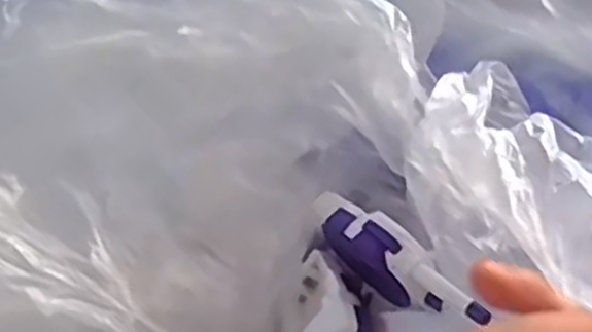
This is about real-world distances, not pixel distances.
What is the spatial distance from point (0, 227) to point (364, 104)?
224mm

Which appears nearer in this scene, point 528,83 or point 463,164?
point 463,164

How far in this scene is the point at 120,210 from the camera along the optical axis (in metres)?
0.54

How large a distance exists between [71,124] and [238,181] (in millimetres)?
107

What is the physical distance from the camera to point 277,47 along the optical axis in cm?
52.2

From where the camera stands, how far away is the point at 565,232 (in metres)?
0.43

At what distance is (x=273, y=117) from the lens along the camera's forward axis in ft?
1.78

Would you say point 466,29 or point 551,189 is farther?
point 466,29

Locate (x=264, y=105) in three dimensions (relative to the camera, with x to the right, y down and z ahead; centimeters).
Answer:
(-2.0, -3.9, 54.0)

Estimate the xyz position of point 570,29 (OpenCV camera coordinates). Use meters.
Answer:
(0.194, -0.098, 0.560)

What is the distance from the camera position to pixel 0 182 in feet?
1.60

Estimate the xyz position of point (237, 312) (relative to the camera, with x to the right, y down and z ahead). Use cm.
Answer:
(-3.7, 9.4, 52.5)

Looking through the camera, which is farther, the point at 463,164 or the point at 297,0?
the point at 297,0

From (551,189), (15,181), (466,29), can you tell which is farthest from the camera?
(466,29)

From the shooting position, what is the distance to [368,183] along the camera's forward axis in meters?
0.74

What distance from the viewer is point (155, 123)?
0.54 meters

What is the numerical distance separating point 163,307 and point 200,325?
0.03m

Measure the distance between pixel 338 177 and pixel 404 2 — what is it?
0.22 meters

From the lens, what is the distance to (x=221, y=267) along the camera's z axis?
0.52 m

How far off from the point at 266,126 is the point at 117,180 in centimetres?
9.9

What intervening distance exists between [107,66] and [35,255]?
4.96 inches

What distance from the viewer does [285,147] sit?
21.51 inches

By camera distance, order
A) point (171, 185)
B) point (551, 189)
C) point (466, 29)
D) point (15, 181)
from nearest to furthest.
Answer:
point (551, 189) → point (15, 181) → point (171, 185) → point (466, 29)
